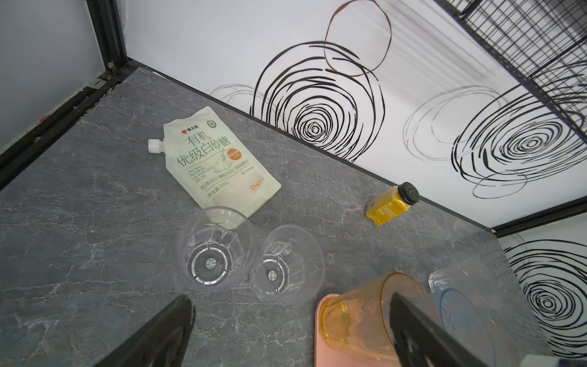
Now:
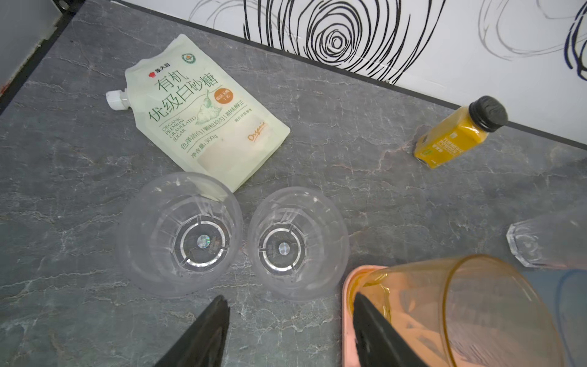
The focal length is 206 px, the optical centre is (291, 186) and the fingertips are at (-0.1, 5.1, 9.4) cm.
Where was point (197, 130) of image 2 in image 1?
[214, 177]
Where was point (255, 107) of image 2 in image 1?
[256, 166]
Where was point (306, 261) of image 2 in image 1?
[289, 286]
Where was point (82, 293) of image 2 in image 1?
[103, 299]
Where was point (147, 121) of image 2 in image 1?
[175, 165]
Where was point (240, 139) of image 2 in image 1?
[244, 187]
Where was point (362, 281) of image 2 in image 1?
[329, 306]
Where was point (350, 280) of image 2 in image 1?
[321, 305]
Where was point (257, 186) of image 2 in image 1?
[254, 225]
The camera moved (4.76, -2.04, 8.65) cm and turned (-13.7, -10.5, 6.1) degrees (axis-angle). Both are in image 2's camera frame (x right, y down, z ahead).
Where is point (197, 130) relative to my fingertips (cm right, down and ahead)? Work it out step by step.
In image 1: (214, 177)
Lens distortion: small
With the camera's turn undone = (214, 177) rotated by (13.7, 10.5, -6.1) degrees = (250, 134)
Parallax in x = 250 - 197 = 53 px
Pixels from centre = 250 - 291 = -41 px
Depth = (focal length · move right - pixels from centre · move ahead) / parallax = (206 · 4.76 - (-41) · 8.65) / 53 = (980.56 - (-354.65)) / 53 = 1335.21 / 53 = 25.2 cm
Right of the camera ≈ -11.6 cm
Down from the camera ≈ -6.4 cm
From the fingertips = (right, down, depth) - fingertips = (-11.6, -6.4, 25.2) - (-0.1, 5.1, 9.4) = (-11.5, -11.5, 15.8) cm
Would closing now pinch that exact spot? no
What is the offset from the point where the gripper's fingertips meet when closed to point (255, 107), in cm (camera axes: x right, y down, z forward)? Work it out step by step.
In image 1: (256, 166)
Lens distortion: small
With the camera's turn undone = (256, 166) rotated by (13.7, 10.5, -6.1) degrees = (289, 117)
Parallax in x = 289 - 255 = 34 px
Pixels from centre = 289 - 291 = -2 px
Depth = (focal length · move right - pixels from centre · move ahead) / parallax = (206 · 4.76 - (-2) · 8.65) / 34 = (980.56 - (-17.3)) / 34 = 997.86 / 34 = 29.3 cm
Right of the camera ≈ -5.2 cm
Down from the camera ≈ -10.5 cm
From the fingertips = (right, down, depth) - fingertips = (-5.2, -10.5, 29.3) - (-0.1, 5.1, 9.4) = (-5.1, -15.6, 19.9) cm
Would closing now pinch that exact spot? no
